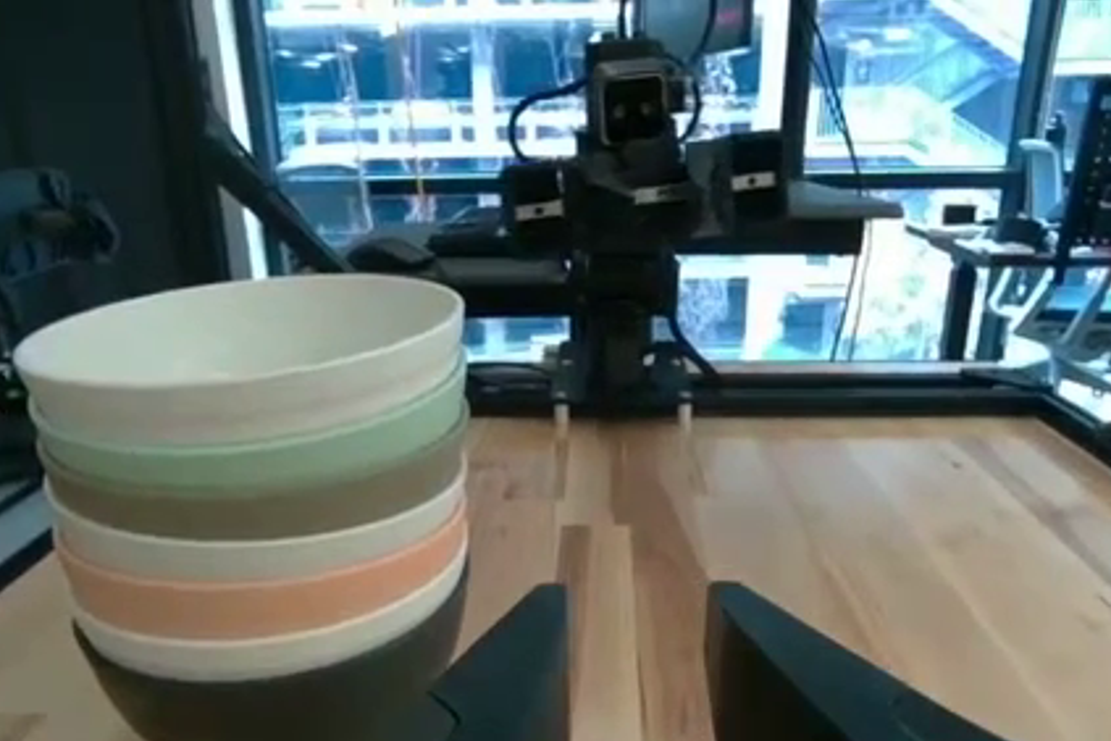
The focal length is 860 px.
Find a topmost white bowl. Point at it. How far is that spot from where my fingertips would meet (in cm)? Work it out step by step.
Where the fingertips would meet: at (648, 620), depth: about 10.9 cm
Topmost white bowl: at (187, 392), depth: about 23.5 cm
Ahead = object depth - fingertip depth = 23.5 - 10.9 = 12.6 cm
Right of the fingertips: about -11.5 cm
Down from the fingertips: about -4.1 cm
Straight-line distance = sqrt(ahead^2 + right^2 + down^2) = sqrt(12.6^2 + (-11.5)^2 + (-4.1)^2) = 17.5 cm
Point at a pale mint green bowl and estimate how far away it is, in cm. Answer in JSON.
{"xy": [345, 453], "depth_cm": 26.2}
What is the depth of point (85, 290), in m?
0.96
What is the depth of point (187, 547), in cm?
25.5
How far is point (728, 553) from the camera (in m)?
0.52
